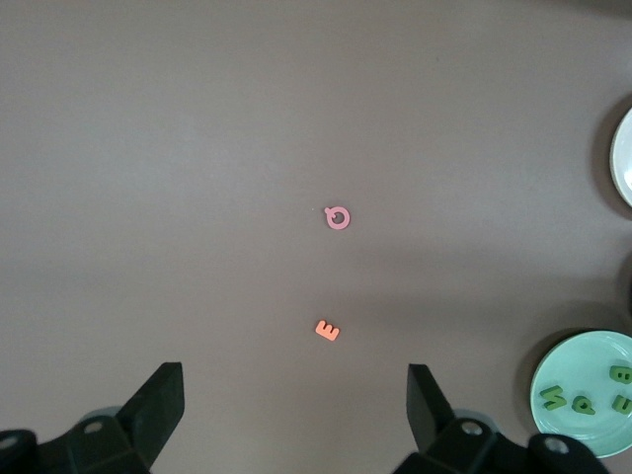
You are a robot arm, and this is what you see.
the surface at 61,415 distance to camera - 0.57 meters.
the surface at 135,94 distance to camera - 0.53 meters.
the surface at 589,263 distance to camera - 0.57 meters.
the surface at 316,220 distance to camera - 0.56 meters.
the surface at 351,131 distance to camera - 0.55 meters.
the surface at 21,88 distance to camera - 0.53 meters.
